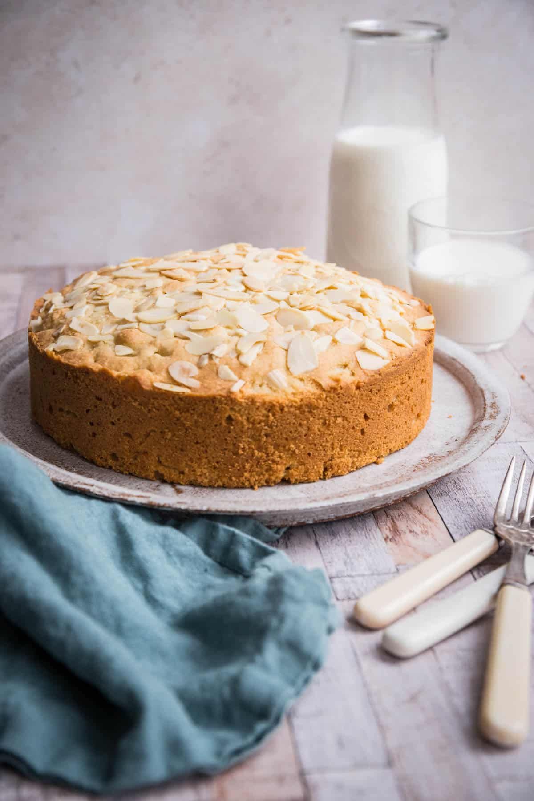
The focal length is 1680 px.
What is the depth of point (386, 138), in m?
1.183
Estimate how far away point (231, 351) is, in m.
0.969
